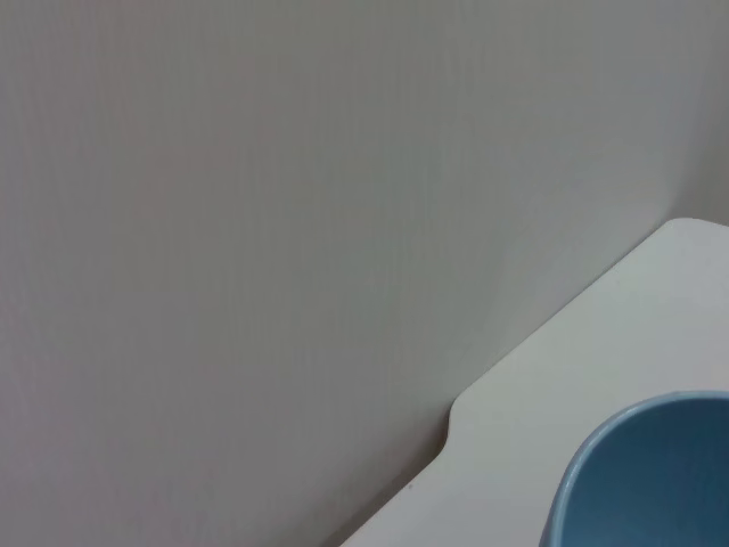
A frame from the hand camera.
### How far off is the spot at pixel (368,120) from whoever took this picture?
About 32.6 cm

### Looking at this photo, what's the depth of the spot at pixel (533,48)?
About 41.2 cm

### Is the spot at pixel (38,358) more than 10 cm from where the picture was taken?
Yes

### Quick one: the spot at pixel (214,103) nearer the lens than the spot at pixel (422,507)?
Yes

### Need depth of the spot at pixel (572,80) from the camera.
About 46.1 cm

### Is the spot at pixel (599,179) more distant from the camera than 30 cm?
Yes

